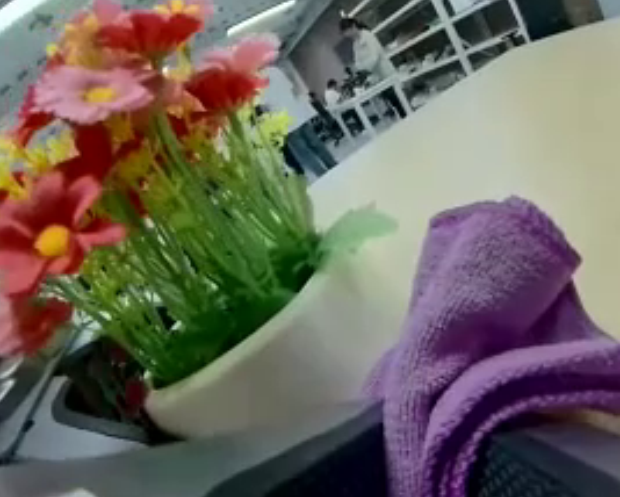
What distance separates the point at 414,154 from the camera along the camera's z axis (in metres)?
0.507

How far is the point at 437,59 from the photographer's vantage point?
4.077 meters

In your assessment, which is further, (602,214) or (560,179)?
(560,179)

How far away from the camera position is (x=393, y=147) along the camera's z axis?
613 mm

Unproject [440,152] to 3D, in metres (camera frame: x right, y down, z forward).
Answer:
(0.173, -0.134, 0.448)

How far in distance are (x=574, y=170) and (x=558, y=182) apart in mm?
19

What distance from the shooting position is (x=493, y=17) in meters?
3.203

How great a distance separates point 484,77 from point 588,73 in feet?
1.233

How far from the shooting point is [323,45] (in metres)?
5.026

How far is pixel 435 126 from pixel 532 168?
1.097ft

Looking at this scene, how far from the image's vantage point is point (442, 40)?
3916 millimetres

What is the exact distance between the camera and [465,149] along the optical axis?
15.83 inches

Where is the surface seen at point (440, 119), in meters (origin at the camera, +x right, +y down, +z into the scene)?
(0.229, -0.241, 0.591)

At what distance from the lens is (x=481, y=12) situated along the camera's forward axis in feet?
10.822

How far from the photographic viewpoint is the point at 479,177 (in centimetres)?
32.0

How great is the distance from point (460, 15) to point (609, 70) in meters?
3.863

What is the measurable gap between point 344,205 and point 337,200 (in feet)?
0.134

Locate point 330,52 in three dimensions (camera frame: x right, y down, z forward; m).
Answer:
(0.183, -2.960, 4.982)

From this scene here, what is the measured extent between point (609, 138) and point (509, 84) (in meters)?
0.395
